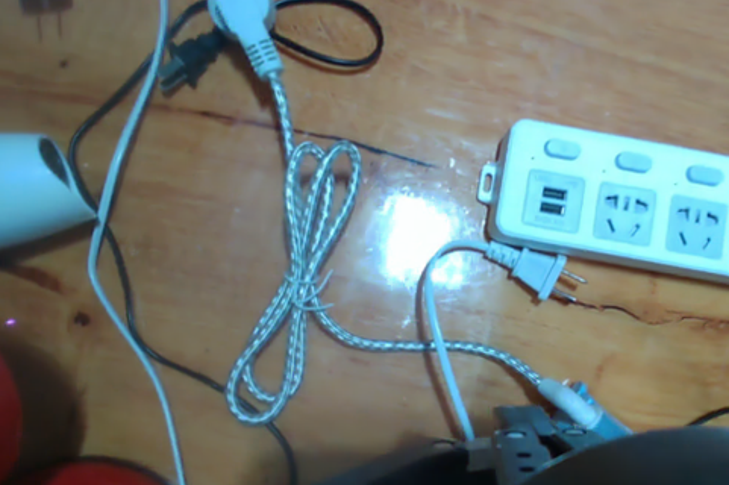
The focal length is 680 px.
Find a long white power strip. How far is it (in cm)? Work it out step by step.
Pixel: (613, 199)
Edge pixels: (660, 270), (682, 148)
Size in pixels = √((682 − 660)² + (270 − 148)²) = 124 px
Real size ≈ 7.3 cm
Depth = focal length × real size ÷ size in pixels = 680 × 7.3 ÷ 124 = 40.0 cm
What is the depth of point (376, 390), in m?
0.412
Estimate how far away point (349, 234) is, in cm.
42.0
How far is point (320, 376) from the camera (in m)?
0.411
